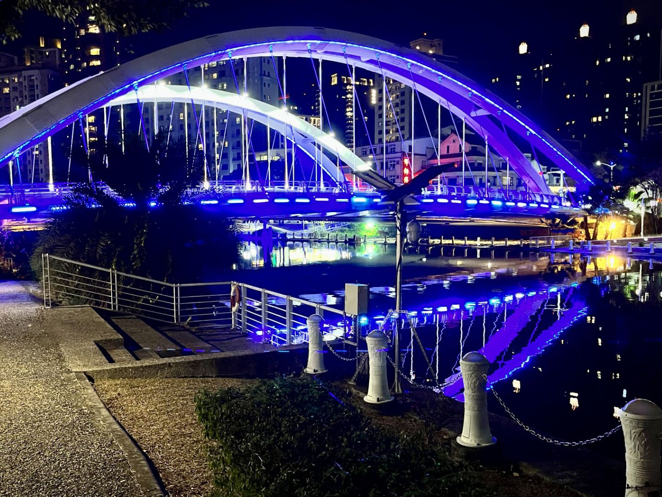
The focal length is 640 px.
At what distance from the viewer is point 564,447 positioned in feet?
21.6

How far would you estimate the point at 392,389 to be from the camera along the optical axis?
8.99 metres

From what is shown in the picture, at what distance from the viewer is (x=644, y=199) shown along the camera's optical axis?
6629 cm

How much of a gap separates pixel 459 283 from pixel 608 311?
10657mm

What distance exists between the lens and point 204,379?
9.09 m

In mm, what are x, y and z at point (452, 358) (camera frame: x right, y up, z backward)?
(2707, -2461, -14436)

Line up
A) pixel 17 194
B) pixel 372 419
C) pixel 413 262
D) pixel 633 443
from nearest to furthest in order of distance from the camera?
pixel 633 443, pixel 372 419, pixel 17 194, pixel 413 262

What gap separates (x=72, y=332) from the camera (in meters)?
11.6

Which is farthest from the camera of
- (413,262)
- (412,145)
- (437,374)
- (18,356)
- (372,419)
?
(412,145)

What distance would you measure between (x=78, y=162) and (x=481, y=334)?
41.3 ft

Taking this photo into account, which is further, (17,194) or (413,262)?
(413,262)

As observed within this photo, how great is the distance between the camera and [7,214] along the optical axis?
2869 centimetres

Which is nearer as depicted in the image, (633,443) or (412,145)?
(633,443)

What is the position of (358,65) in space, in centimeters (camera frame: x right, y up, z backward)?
(220, 1451, -5106)

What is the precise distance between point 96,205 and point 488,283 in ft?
64.8

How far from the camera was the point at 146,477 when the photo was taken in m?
5.14

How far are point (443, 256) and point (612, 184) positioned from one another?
24.9 metres

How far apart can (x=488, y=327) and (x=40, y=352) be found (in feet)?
41.6

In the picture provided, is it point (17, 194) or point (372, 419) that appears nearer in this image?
point (372, 419)

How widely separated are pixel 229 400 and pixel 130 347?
6301mm

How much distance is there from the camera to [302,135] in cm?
5407

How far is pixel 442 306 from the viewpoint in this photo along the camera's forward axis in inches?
923

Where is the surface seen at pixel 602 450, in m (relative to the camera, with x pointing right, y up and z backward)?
(3.64, -2.71, -8.70)
